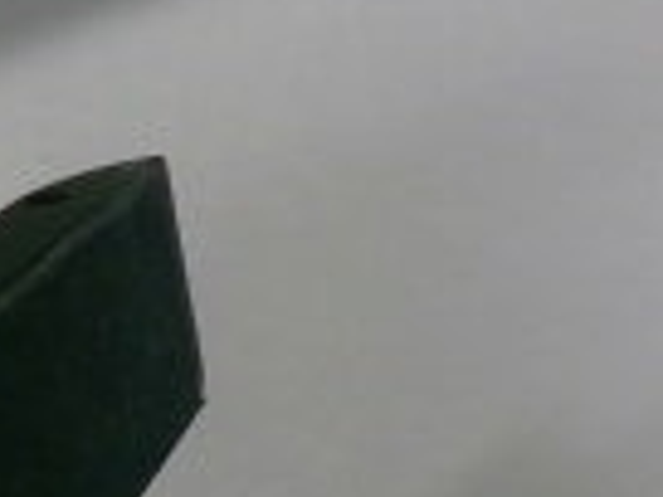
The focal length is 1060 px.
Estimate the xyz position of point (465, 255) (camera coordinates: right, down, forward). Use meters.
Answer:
(0.021, 0.001, 0.164)

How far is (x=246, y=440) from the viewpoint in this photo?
15.2 centimetres

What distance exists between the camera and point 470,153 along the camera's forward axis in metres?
0.174

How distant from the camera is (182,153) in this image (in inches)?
7.13

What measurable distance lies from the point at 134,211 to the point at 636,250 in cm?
9.1

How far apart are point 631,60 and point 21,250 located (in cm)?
12.6

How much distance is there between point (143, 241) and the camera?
0.315 ft

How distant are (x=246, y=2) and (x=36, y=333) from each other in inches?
5.02

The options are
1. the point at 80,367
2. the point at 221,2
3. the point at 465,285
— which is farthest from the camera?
the point at 221,2

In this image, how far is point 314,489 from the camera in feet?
0.481

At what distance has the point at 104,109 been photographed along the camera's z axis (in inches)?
7.40

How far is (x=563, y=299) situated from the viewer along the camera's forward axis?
0.157m

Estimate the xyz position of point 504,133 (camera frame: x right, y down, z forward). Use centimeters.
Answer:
(2.9, -1.9, 17.6)

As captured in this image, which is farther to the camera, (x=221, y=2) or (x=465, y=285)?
(x=221, y=2)

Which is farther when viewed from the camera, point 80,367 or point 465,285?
point 465,285

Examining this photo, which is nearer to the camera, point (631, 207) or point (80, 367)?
point (80, 367)

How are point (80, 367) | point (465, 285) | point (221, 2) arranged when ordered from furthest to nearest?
point (221, 2)
point (465, 285)
point (80, 367)

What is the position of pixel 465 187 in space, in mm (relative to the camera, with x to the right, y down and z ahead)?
(22, -10, 171)

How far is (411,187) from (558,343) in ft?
0.119

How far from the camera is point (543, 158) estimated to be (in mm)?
172

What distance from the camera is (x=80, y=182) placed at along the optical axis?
9.8cm
